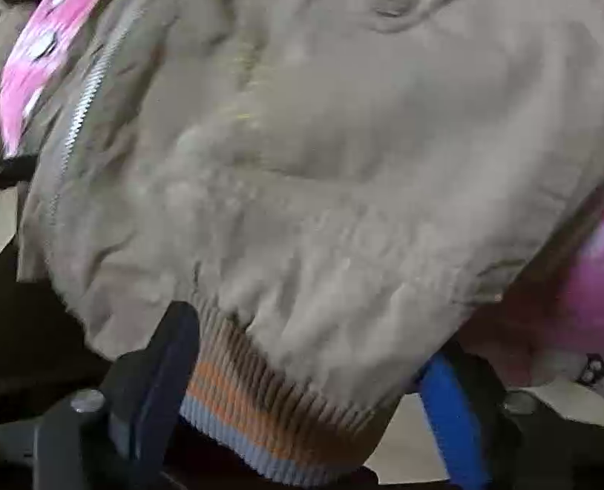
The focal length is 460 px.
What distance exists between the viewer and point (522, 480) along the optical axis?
6.1cm

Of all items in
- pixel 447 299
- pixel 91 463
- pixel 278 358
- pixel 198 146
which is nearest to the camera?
pixel 91 463

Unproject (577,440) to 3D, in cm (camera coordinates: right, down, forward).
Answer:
(5.2, 3.9, 6.9)

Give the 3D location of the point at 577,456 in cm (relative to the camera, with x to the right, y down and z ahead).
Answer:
(5.0, 4.0, 6.6)

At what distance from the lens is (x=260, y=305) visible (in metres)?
0.132

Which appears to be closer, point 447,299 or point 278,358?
point 447,299

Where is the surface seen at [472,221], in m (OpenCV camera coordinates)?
(0.040, -0.005, 0.102)

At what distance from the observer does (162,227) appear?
0.518ft

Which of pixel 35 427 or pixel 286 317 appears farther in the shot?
pixel 286 317

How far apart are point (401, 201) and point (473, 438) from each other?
62mm

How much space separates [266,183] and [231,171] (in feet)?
0.043

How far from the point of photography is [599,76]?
9.2 centimetres

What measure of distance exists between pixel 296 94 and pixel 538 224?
85mm

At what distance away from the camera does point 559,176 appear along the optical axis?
9.5cm

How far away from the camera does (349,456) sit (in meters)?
0.124

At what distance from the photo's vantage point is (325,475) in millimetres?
124

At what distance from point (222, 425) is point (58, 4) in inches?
22.34

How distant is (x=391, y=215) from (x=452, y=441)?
58 mm

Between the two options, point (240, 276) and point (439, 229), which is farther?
point (240, 276)

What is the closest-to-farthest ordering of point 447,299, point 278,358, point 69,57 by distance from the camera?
point 447,299, point 278,358, point 69,57

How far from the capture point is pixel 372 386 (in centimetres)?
11.2

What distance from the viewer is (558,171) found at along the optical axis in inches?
3.74

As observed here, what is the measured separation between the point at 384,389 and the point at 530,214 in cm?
5.6
